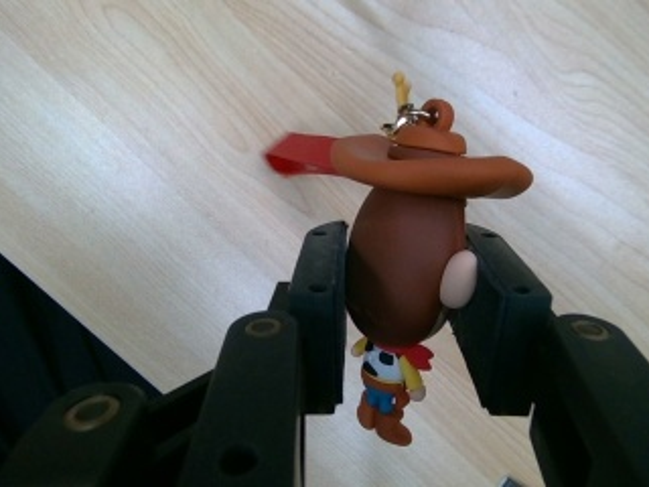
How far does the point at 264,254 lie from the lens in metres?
0.25

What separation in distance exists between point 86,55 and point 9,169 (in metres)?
0.07

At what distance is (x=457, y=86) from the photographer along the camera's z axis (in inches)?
9.13

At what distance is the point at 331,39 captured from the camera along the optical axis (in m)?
0.23

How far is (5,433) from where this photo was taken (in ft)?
1.11

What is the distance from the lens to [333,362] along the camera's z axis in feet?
0.26

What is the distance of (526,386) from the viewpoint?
0.08m

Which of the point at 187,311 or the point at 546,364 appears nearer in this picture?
the point at 546,364

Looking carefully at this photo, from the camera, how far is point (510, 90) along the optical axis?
0.23 meters

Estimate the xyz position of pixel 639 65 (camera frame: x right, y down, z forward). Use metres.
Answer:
(0.172, -0.097, 0.225)

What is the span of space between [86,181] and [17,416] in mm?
203

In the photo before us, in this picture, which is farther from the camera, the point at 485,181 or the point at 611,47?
the point at 611,47

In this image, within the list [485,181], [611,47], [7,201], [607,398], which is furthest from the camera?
[7,201]

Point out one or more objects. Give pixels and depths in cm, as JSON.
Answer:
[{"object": "keychain", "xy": [404, 268], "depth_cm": 8.8}]

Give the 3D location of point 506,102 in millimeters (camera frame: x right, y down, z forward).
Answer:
(99, -77, 231)

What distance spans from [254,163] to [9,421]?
0.893ft

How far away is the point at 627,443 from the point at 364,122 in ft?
0.69

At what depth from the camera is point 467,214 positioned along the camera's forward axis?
23.9cm
